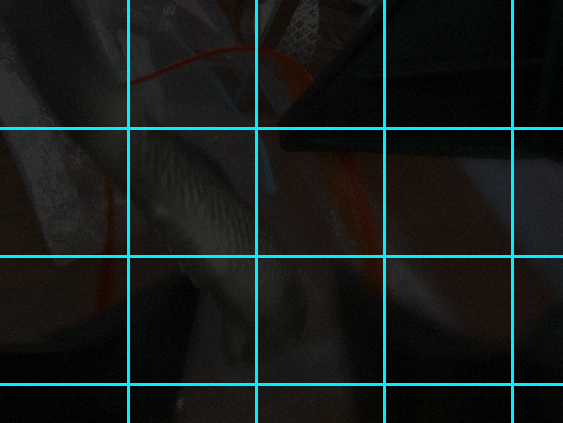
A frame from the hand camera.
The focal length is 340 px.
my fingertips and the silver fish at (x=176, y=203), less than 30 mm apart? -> No.
